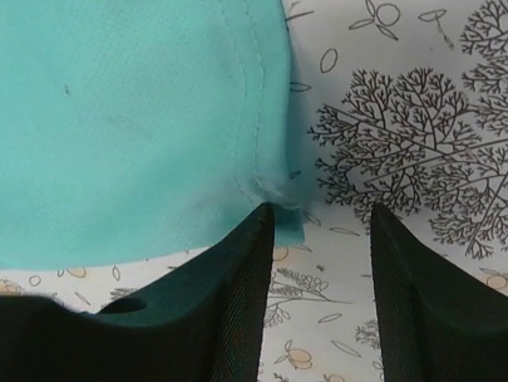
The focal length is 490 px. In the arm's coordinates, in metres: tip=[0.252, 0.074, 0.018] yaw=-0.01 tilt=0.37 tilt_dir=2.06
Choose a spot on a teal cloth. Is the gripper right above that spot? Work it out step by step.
Teal cloth: at (108, 58)
Spot straight below the gripper: (326, 197)
Gap right in the picture ≈ -0.062 m
Gap up in the picture ≈ 0.044 m
Picture right, in the arm's axes = (cos(yaw), sin(yaw)) = (cos(-0.01), sin(-0.01)) = (1.000, -0.010)
Picture up, in the arm's axes = (-sin(yaw), cos(yaw)) = (0.010, 1.000)
Move = gap right × picture right + gap up × picture up = -0.062 × (1.000, -0.010) + 0.044 × (0.010, 1.000) = (-0.062, 0.045) m
Goal = tip + move = (0.252, 0.074) + (-0.062, 0.045) = (0.190, 0.119) m
Distance to move = √((-0.062)² + 0.045²) = 0.077 m
Lined up (within 0.02 m)? 0.077 ≥ 0.02, so no
